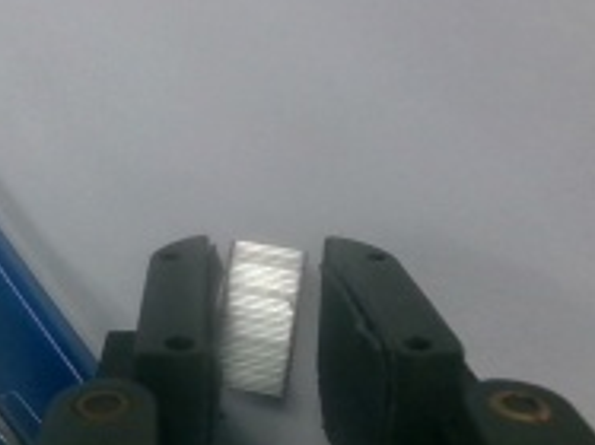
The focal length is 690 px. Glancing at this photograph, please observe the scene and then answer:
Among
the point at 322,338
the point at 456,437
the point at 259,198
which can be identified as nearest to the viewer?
the point at 456,437

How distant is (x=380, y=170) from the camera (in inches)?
4.94

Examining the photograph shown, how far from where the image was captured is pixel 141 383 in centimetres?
7.2

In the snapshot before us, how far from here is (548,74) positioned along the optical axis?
132 mm

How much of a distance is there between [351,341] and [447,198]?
2.03 inches

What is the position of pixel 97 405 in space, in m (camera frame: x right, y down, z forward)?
(-0.020, 0.019, 0.068)

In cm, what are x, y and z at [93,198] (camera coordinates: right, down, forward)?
(-3.7, -0.4, 12.2)

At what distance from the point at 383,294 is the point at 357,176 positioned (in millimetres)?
46

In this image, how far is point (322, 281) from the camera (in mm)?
92

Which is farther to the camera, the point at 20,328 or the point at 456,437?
the point at 20,328

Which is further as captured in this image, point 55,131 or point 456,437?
point 55,131

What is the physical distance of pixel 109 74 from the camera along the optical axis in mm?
129

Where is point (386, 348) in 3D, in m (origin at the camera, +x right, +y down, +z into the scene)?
(0.009, 0.013, 0.072)

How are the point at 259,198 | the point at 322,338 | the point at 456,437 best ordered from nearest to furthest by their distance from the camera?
the point at 456,437 < the point at 322,338 < the point at 259,198

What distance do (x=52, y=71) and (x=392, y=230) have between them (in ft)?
0.230

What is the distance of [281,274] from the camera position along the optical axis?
0.101 meters

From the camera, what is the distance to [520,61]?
13.2 centimetres

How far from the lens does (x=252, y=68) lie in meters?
0.130

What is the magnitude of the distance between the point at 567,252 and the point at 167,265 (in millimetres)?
70

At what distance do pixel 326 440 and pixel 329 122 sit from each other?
0.056m

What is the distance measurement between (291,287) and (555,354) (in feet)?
0.156

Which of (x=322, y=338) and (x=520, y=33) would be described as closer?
(x=322, y=338)

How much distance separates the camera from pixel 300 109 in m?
0.128
